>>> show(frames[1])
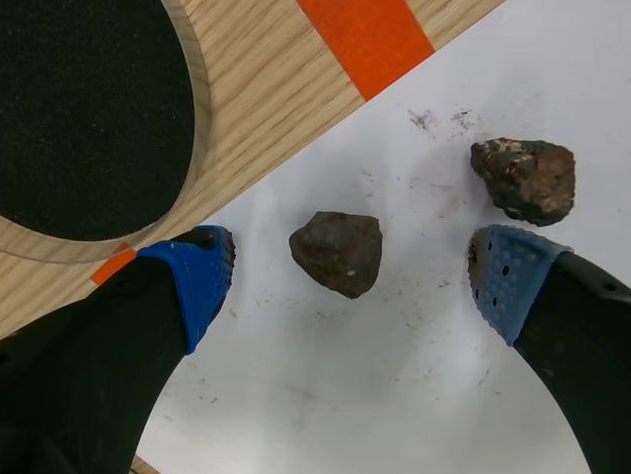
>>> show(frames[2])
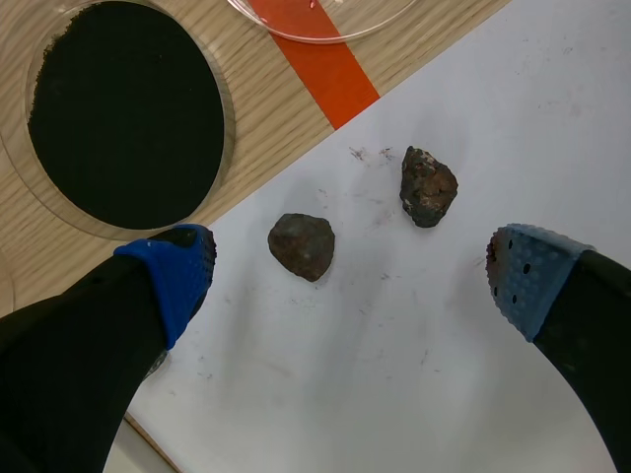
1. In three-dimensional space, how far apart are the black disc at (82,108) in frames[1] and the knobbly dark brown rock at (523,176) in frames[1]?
11.0 centimetres
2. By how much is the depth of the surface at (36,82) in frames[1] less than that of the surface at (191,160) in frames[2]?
4.7 centimetres
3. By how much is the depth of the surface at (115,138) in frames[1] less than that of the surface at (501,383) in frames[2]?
5.9 centimetres
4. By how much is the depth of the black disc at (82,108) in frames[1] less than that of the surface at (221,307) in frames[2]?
6.5 centimetres
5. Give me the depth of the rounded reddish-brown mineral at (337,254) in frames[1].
9.9 centimetres
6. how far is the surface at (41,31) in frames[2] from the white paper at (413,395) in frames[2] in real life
21.0 centimetres
